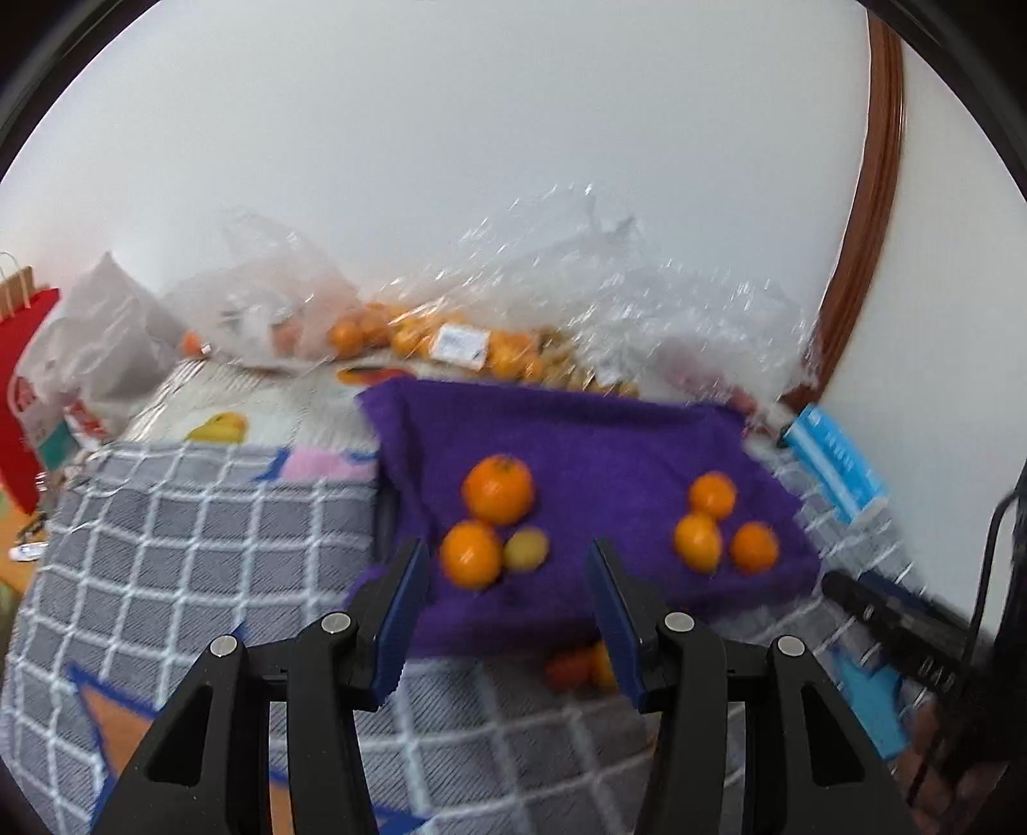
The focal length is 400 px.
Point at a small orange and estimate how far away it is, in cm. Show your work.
Position in the image: (472, 549)
Endpoints: (440, 555), (501, 555)
Apparent span = 501 - 440 = 61 px
True span: about 3.3 cm
Depth = focal length * true span / apparent span = 400 * 3.3 / 61 = 21.6 cm
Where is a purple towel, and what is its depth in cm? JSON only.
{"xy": [615, 467], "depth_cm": 32.4}
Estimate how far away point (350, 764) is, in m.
0.04
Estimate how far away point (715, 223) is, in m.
0.43
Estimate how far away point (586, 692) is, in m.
0.17
